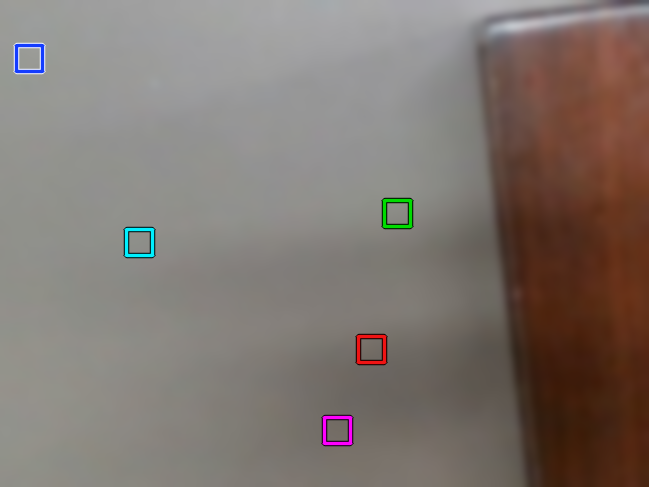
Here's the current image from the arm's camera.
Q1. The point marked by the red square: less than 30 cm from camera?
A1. Nope

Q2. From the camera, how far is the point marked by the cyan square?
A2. 61.1 cm

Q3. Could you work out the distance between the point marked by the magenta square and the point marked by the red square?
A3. 6.1 cm

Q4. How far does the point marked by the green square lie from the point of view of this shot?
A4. 58.6 cm

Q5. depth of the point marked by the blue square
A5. 59.3 cm

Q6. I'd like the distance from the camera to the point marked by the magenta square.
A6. 62.3 cm

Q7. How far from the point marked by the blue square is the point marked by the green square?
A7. 24.6 cm

